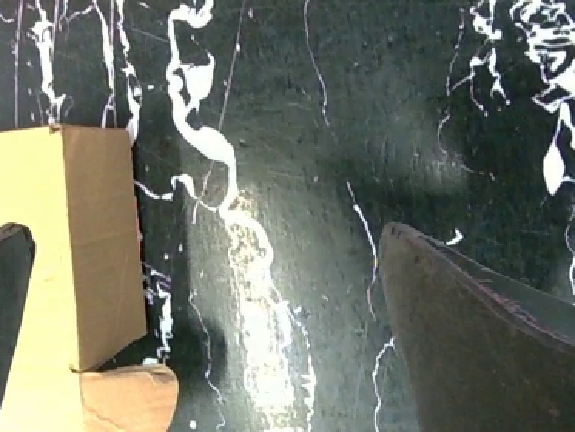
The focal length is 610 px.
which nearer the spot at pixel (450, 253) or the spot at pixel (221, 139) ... the spot at pixel (450, 253)
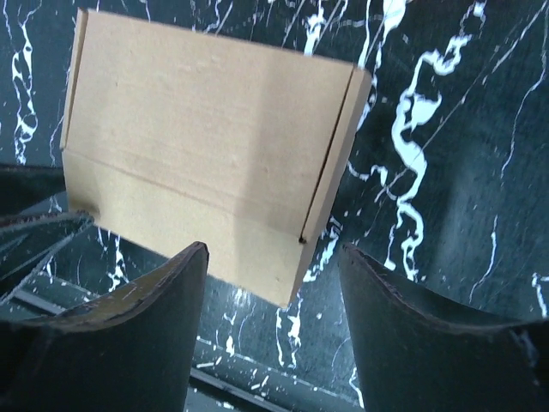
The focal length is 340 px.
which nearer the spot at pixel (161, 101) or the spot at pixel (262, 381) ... the spot at pixel (161, 101)
